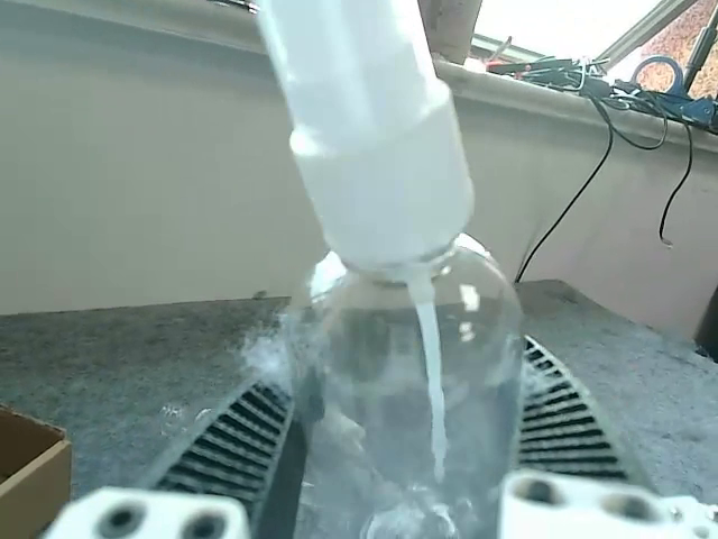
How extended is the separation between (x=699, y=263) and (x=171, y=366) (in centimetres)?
105.8

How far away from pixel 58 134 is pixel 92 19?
3.45 inches

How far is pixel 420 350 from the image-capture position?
91 millimetres

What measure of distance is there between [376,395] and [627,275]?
92.7cm

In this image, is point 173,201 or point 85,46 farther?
point 173,201

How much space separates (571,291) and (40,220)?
0.58 m

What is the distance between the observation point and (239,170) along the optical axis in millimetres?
469

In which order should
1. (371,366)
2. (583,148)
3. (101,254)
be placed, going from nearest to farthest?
(371,366) → (101,254) → (583,148)

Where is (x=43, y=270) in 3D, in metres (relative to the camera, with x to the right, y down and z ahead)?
(-0.258, 0.001, 0.417)

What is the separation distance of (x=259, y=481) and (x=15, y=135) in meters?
0.39

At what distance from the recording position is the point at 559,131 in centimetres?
66.9

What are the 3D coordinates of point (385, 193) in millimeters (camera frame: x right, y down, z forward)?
(4, -11, 77)

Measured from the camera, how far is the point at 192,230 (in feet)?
1.54

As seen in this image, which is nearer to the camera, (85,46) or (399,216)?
(399,216)

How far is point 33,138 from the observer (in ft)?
1.24

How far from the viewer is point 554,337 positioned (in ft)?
1.69

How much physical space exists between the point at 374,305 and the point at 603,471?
0.145 ft

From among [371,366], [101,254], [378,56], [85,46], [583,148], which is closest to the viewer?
[378,56]

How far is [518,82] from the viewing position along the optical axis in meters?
0.59

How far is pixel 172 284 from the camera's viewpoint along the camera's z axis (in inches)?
18.74

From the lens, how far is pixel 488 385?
9.4 cm

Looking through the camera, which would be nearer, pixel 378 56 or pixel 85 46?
pixel 378 56

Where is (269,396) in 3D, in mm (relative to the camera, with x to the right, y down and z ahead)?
(-19, 27, 106)
